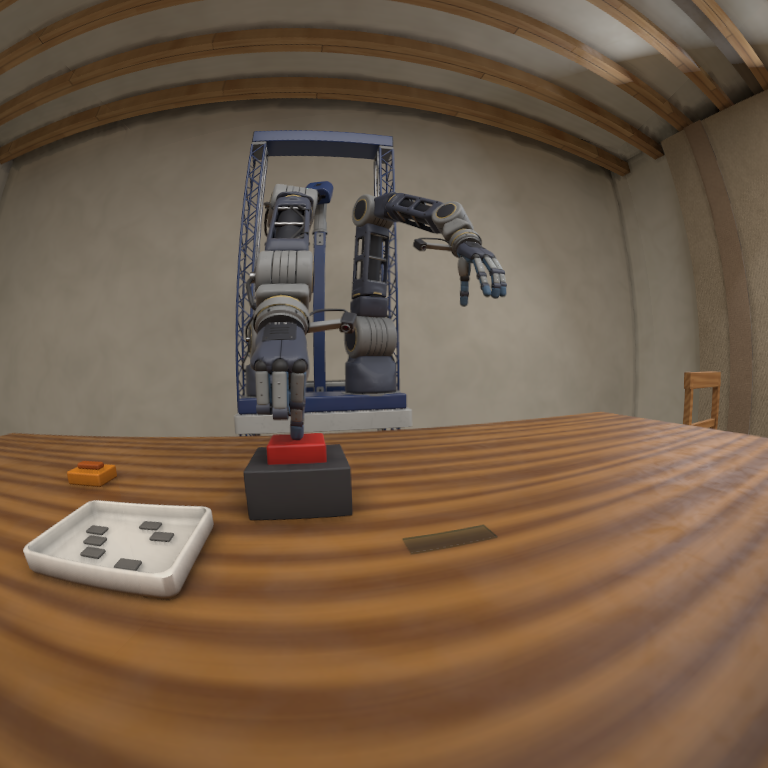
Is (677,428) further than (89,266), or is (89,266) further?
(89,266)

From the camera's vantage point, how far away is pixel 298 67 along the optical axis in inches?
66.49

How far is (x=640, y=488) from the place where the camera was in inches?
12.21

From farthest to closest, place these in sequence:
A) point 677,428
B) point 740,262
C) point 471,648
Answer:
point 740,262
point 677,428
point 471,648

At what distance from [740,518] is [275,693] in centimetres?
39.1

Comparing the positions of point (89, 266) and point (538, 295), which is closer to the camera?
point (89, 266)

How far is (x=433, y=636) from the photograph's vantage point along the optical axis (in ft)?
0.486

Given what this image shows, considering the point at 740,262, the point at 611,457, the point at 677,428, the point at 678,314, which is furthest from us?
the point at 678,314

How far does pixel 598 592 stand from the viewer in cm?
16.1

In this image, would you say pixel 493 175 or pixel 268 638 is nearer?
pixel 268 638

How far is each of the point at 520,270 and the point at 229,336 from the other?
2.198 m

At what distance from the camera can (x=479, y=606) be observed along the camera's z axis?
0.560 ft

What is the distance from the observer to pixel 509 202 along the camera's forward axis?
245.2 centimetres

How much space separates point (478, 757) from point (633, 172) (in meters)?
4.179

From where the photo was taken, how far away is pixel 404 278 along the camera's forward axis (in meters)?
2.290

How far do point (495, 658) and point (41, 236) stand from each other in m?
3.454

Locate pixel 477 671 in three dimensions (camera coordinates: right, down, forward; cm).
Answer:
(4.4, 13.5, 11.9)

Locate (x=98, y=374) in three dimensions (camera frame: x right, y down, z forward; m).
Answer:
(-1.997, -0.066, 1.843)

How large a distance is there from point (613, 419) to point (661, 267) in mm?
2863

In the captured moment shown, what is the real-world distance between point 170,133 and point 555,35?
279.4 cm

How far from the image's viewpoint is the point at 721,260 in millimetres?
1578

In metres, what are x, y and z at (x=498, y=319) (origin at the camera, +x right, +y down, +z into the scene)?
(0.856, -0.482, 2.461)

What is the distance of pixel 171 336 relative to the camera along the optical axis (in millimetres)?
1966
